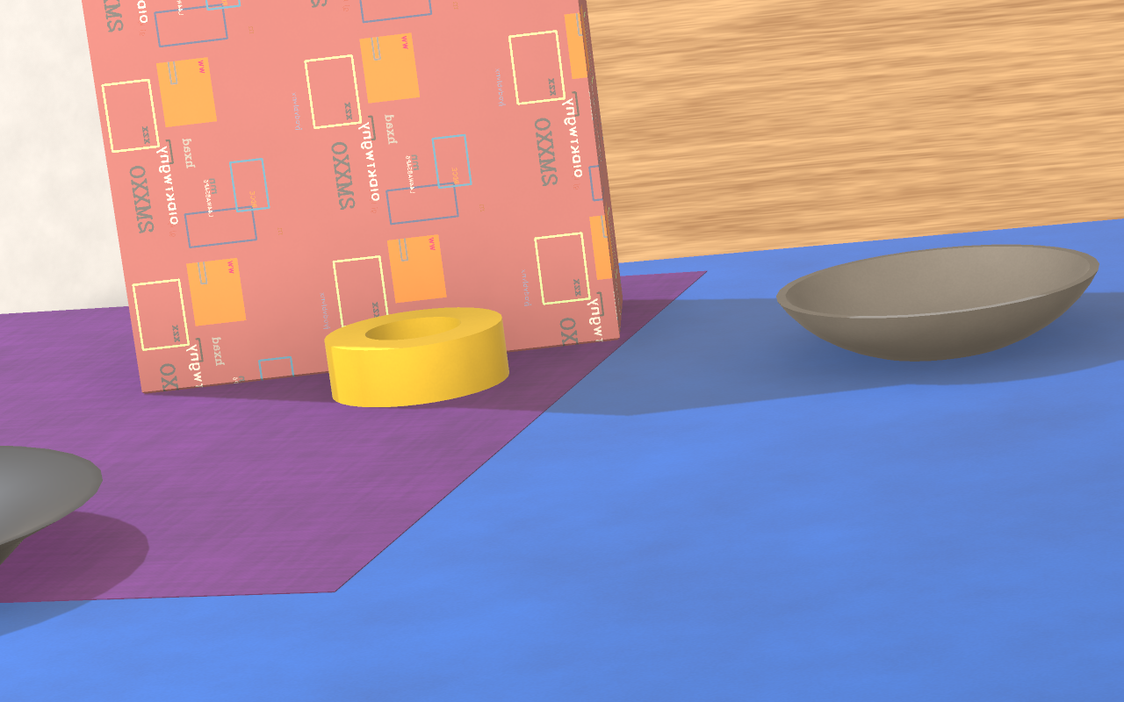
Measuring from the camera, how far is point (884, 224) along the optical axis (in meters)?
2.735

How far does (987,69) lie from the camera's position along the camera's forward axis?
269.2 cm

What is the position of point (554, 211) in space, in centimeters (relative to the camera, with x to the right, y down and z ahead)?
(-0.3, -4.7, 115.3)

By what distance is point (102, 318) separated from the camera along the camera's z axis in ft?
4.313

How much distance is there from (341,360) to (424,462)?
0.095 meters

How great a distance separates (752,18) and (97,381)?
1.569 m

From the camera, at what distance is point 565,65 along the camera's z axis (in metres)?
1.142

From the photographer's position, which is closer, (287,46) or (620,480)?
(620,480)

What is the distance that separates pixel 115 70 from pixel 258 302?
3.60 inches

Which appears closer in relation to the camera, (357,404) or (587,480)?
(587,480)

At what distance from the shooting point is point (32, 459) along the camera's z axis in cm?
102.1

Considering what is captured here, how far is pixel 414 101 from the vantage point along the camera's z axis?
114.6cm

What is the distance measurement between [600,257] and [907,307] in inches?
4.16

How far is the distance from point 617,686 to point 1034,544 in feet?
0.430

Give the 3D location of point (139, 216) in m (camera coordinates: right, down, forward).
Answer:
(-0.143, -0.045, 1.158)

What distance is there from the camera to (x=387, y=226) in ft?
3.793

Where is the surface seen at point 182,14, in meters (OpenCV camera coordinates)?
(-0.126, -0.112, 1.143)

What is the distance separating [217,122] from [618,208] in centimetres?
162.8

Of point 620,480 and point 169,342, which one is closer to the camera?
point 620,480

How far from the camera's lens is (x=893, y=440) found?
3.233ft

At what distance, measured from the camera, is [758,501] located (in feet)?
3.082
